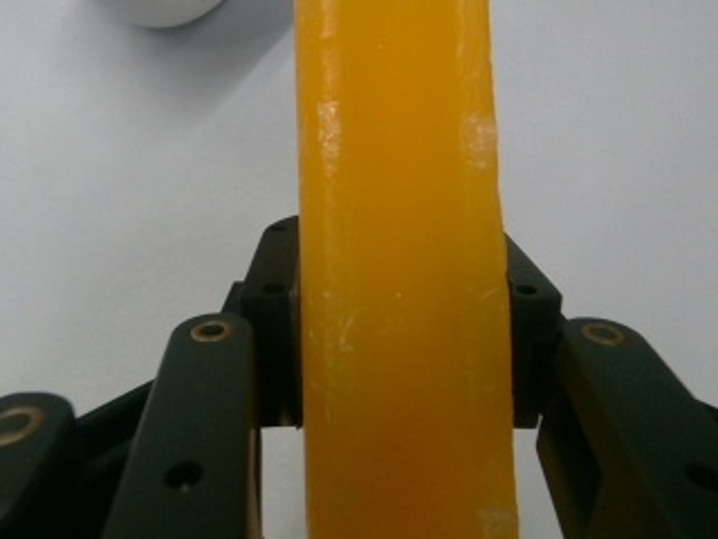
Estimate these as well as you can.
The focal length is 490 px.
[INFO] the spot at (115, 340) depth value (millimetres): 194
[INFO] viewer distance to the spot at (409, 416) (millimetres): 74
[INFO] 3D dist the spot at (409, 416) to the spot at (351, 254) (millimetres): 26
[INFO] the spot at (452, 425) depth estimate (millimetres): 74
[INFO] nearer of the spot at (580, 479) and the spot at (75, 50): spot at (580, 479)
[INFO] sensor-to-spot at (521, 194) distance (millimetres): 212
